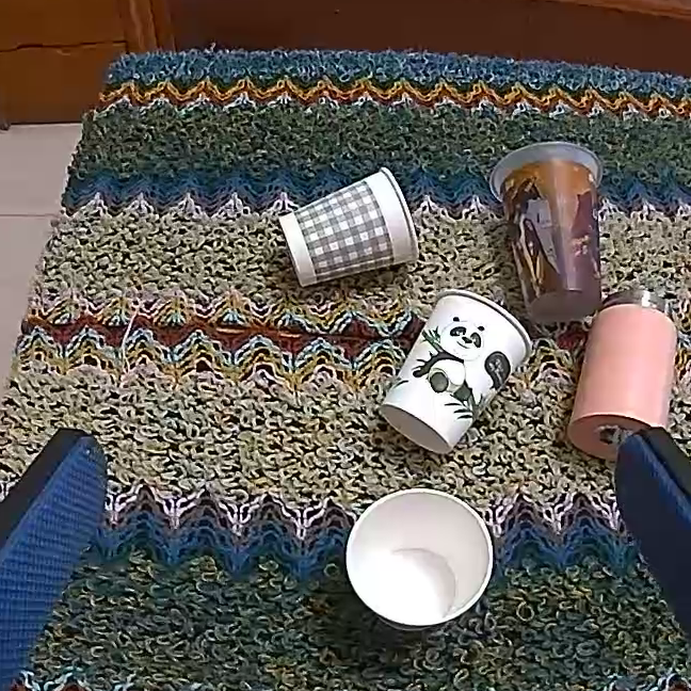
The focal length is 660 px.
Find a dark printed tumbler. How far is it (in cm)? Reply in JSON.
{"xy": [550, 229], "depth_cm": 44.5}
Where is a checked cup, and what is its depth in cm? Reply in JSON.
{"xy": [350, 226], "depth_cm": 44.6}
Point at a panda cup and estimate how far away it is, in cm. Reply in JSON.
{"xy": [456, 370], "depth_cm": 38.1}
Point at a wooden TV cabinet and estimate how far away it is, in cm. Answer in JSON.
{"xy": [460, 0], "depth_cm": 138.2}
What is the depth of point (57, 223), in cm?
51.9
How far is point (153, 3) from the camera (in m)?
1.373
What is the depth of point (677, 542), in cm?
8.6
